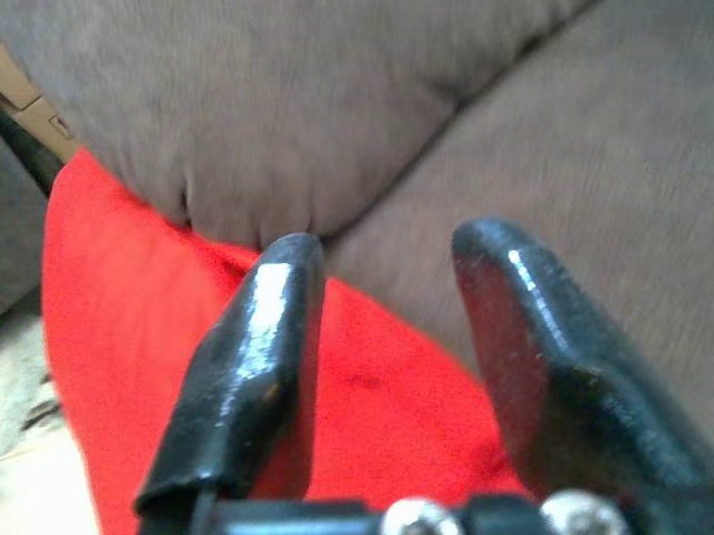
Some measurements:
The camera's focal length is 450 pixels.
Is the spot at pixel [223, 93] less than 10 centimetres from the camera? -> no
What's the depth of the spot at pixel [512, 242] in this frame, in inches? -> Roughly 3.1 inches.
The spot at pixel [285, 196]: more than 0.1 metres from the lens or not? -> yes
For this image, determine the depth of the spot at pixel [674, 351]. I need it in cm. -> It's about 18.0 centimetres away.
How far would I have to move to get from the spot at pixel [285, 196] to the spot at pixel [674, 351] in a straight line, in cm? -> My estimate is 18.7 centimetres.
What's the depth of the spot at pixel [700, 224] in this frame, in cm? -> About 20.1 centimetres from the camera.
